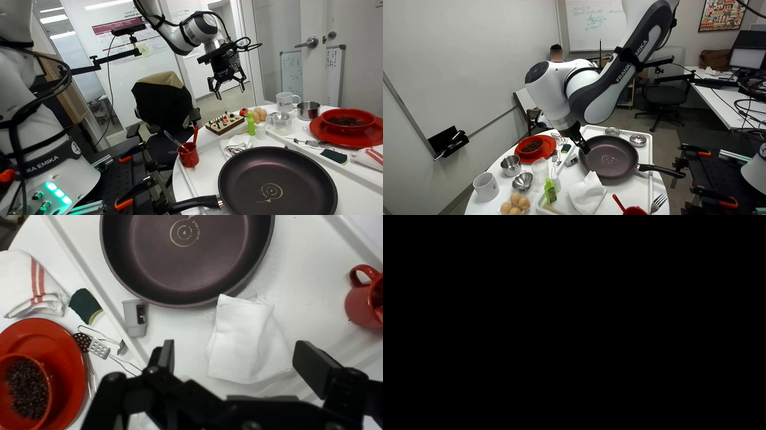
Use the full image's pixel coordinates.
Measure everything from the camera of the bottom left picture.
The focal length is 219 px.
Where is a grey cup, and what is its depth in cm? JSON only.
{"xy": [134, 317], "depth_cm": 42.5}
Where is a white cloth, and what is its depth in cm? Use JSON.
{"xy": [243, 343], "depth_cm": 36.0}
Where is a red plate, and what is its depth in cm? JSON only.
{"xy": [59, 349], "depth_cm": 49.2}
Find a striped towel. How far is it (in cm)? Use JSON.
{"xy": [27, 287], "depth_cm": 47.9}
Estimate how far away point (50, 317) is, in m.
0.503
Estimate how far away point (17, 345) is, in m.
0.517
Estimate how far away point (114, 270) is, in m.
0.412
